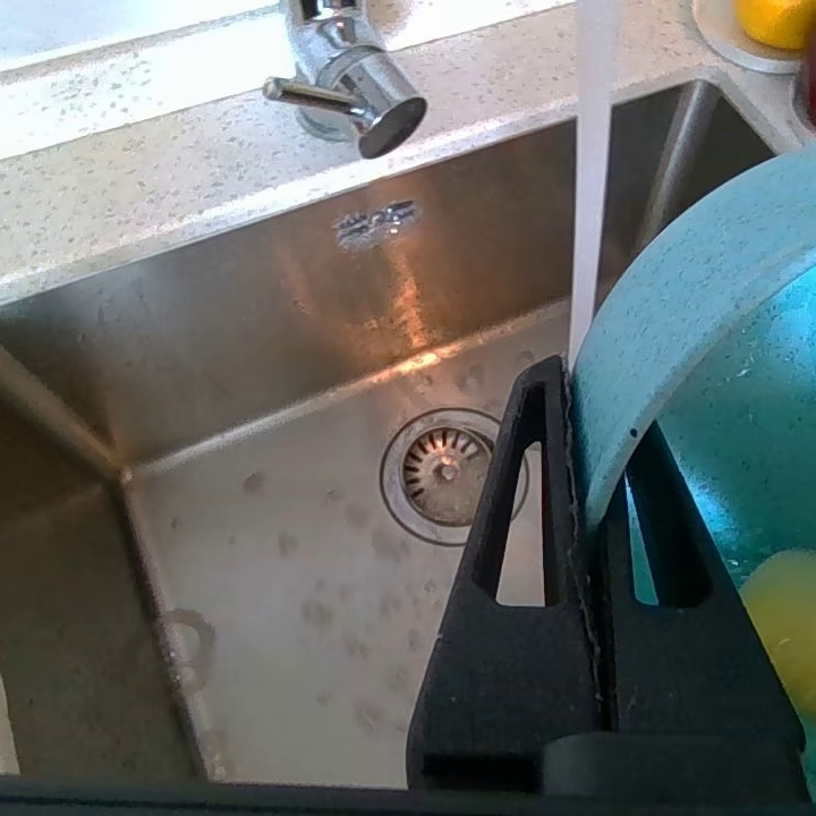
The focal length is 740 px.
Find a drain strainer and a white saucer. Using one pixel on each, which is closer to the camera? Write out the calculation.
Drain strainer: pixel (438, 455), depth ≈ 60.9 cm
White saucer: pixel (740, 49), depth ≈ 53.4 cm
Comparison: 53.4 < 60.9
Answer: white saucer
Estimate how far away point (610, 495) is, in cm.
10.0
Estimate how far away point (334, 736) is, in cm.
50.5
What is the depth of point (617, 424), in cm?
10.3
